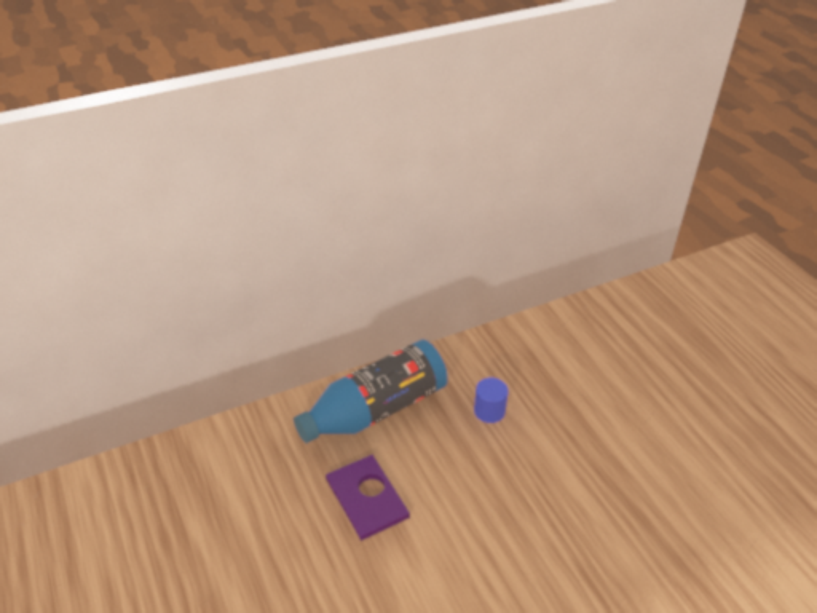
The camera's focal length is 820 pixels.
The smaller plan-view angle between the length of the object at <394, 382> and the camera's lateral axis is 35°.
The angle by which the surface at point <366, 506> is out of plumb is 90°.
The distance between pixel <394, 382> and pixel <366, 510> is 13 cm.
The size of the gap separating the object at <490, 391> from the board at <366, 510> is 12 cm.
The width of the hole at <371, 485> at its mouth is 3 cm.
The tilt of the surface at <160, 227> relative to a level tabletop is 90°.
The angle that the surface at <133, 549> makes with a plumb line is 90°.
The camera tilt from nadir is 48°.
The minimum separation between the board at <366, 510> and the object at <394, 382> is 3 cm.
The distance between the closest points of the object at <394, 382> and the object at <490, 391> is 3 cm.
